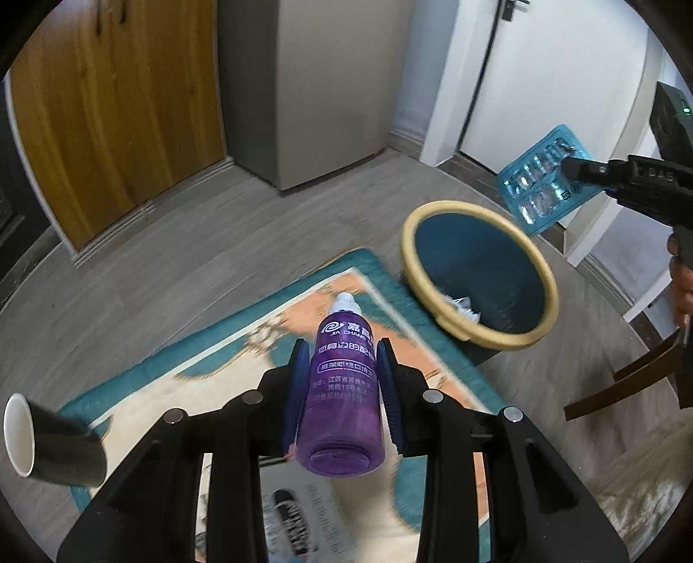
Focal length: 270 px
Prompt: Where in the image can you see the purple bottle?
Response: (344, 399)

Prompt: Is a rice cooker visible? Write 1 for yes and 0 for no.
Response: 0

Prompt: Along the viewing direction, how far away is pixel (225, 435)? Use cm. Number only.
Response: 6.0

